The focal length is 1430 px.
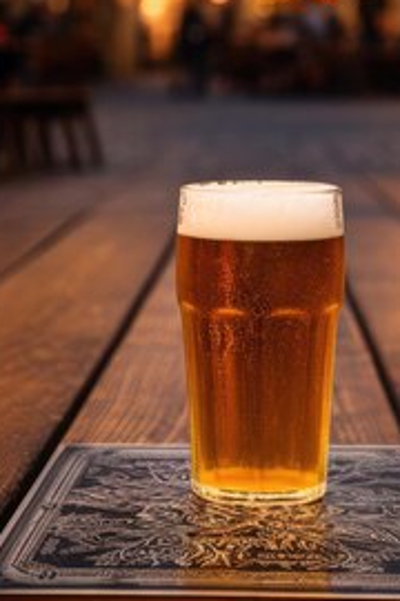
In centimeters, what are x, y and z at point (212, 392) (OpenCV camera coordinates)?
(1, 11, 171)

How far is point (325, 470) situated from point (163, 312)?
6.04 feet

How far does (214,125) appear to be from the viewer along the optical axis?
15.8m

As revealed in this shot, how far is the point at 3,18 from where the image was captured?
21.4 meters

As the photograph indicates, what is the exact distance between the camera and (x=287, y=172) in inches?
352

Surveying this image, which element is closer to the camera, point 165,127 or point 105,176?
point 105,176

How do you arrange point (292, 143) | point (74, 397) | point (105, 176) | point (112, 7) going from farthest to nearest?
point (112, 7)
point (292, 143)
point (105, 176)
point (74, 397)

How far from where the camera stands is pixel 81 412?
249 cm

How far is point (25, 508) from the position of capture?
69.8 inches

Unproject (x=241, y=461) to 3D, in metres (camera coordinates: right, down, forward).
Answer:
(0.05, 0.19, 1.72)

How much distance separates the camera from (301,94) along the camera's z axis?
88.3 feet

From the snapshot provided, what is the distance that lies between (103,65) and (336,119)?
20.2 m

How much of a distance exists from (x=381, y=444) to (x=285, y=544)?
67cm

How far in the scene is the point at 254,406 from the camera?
1690mm

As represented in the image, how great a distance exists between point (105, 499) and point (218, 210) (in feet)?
1.32

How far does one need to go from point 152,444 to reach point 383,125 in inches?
562

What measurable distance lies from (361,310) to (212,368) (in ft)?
6.71

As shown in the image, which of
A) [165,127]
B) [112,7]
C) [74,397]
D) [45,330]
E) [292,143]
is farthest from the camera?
[112,7]

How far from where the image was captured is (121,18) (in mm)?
40678

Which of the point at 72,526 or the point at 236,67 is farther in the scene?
the point at 236,67

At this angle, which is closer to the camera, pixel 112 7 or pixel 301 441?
pixel 301 441

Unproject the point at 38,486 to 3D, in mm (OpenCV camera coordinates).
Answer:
(-204, 235, 1876)

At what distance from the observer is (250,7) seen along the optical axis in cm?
5082
